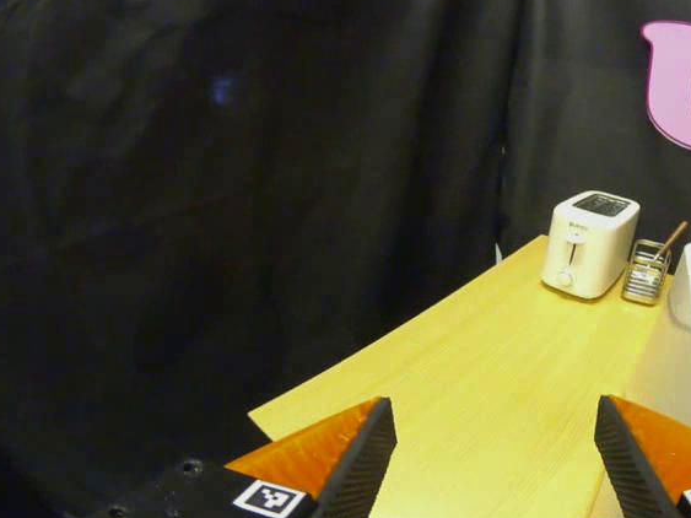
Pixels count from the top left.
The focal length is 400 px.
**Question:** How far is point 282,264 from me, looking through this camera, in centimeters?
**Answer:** 66 cm.

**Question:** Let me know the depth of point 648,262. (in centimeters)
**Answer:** 53 cm.

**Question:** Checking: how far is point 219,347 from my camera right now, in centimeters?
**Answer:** 64 cm.

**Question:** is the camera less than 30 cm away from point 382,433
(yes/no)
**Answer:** Yes.

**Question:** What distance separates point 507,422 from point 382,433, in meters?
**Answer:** 0.33 m.

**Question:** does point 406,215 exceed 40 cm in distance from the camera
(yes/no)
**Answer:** Yes.

